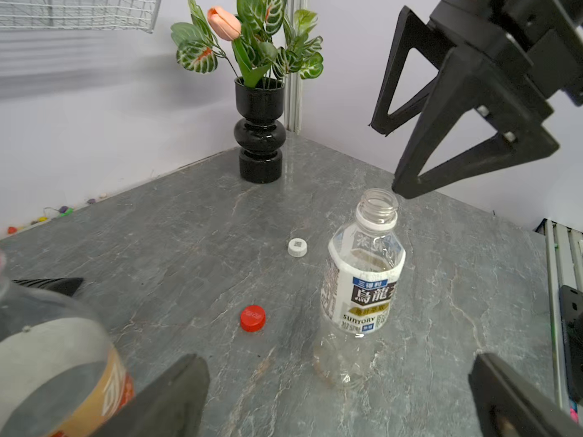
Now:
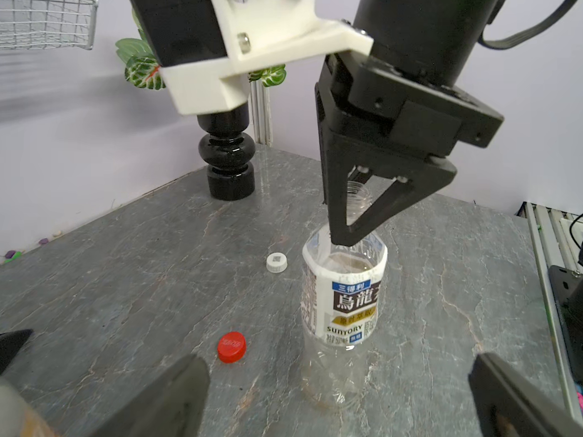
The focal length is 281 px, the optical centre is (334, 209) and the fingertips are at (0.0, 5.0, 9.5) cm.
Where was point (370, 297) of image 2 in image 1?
[385, 294]
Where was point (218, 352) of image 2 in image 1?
[241, 321]
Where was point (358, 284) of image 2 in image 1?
[376, 282]
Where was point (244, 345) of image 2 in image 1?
[264, 318]
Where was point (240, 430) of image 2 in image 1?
[256, 391]
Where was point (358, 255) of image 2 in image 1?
[377, 254]
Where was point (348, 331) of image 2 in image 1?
[361, 321]
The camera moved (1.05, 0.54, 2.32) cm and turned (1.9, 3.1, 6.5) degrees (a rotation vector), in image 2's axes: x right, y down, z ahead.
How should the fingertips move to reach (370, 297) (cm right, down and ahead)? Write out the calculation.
Same point in image 1: (385, 294)
Lens distortion: small
Corrected for the turn = (385, 294) rotated by (-1.9, -3.1, -6.5) degrees = (380, 298)
Parallax in x = 380 - 370 = 10 px
Pixels from centre = 380 - 334 = 46 px
Depth = (focal length * move right - pixels from centre * move ahead) / parallax = (281 * 1.05 - 46 * 2.32) / 10 = (295.05 - 106.72) / 10 = 188.33 / 10 = 18.8 cm
Right of the camera ~ 2.4 cm
Down from the camera ~ 5.5 cm
Offset = (right, down, depth) - fingertips = (2.4, 5.5, 18.8) - (0.0, 5.0, 9.5) = (2.4, 0.5, 9.3) cm
Between the fingers? no
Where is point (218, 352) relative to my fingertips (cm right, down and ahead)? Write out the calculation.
Same point in image 1: (241, 321)
Lens distortion: small, but non-square pixels can throw off triangulation
Depth by eye ~ 30.0 cm
Right of the camera ~ -12.4 cm
Down from the camera ~ 14.3 cm
Offset = (right, down, depth) - fingertips = (-12.4, 14.3, 30.0) - (0.0, 5.0, 9.5) = (-12.4, 9.3, 20.5) cm
Between the fingers? no
